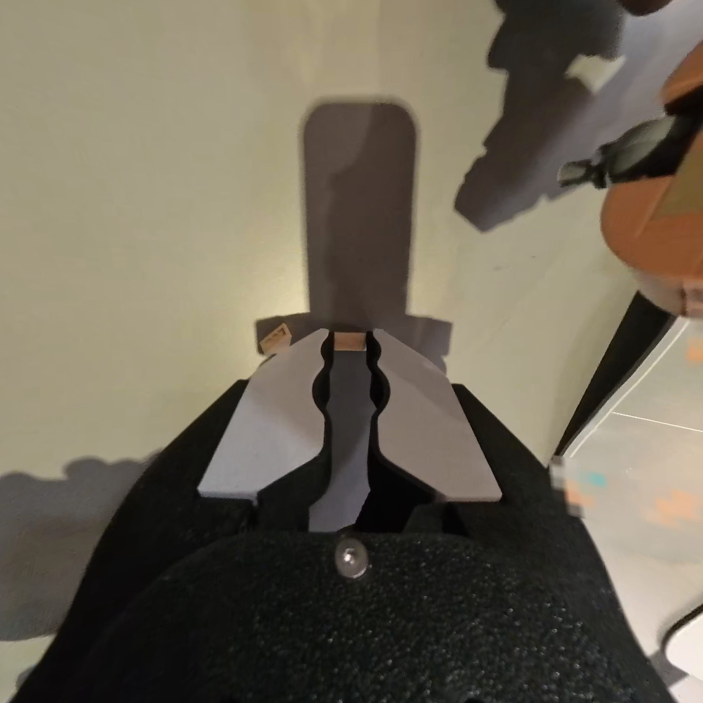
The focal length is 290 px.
Q1. Which is further off, the spot at column 0, row 43 or the spot at column 465, row 482?
A1. the spot at column 0, row 43

Q2. How far would I have to move to get from the spot at column 465, row 482 to the spot at column 164, row 360 in a straight line?
A2. 14.8 centimeters

Q3. Relative to the spot at column 227, row 702, how far back does the spot at column 621, row 293 sit?
A3. 10.8 centimeters

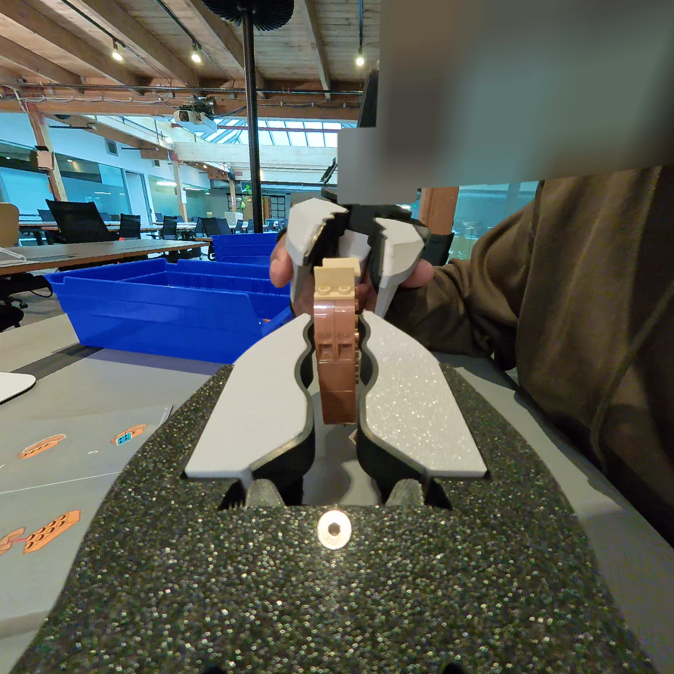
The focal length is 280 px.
Q4. Which is further off, the spot at column 445, row 629 or the spot at column 166, row 28?
A4. the spot at column 166, row 28

Q5. How far would I have to move to get from the spot at column 166, row 28 to the spot at column 131, row 22 in a straight line?
A5. 40.4 centimeters

Q6. Relative to the spot at column 407, row 468, how far back does the spot at column 131, row 22 sit?
A6. 354.9 centimeters

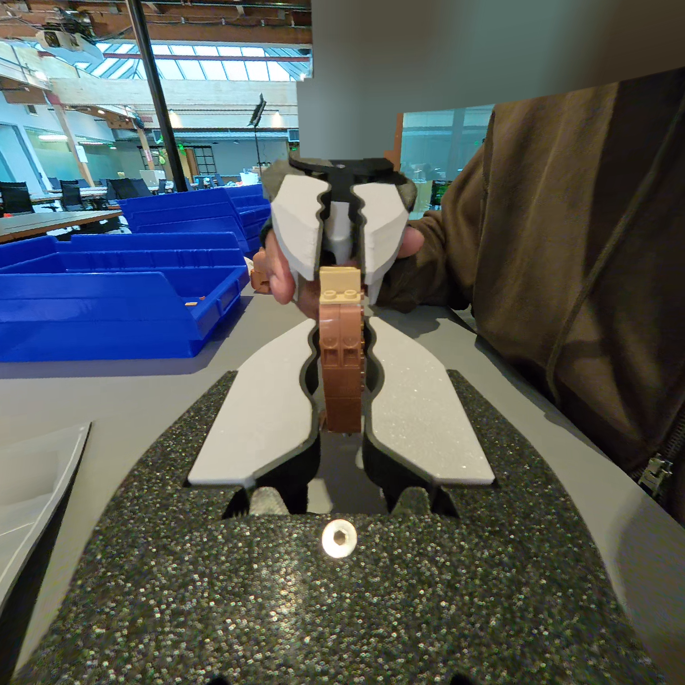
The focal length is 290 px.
Q7. Which is further off, the spot at column 391, row 457 or the spot at column 243, row 6?
A7. the spot at column 243, row 6

Q8. How far would I have to move to get from the spot at column 208, row 442 to the spot at column 390, row 263 in a straight line?
A8. 10.3 centimeters

Q9. Relative to the spot at column 330, row 334, how far back does the spot at column 168, row 350 sit?
A9. 20.6 centimeters

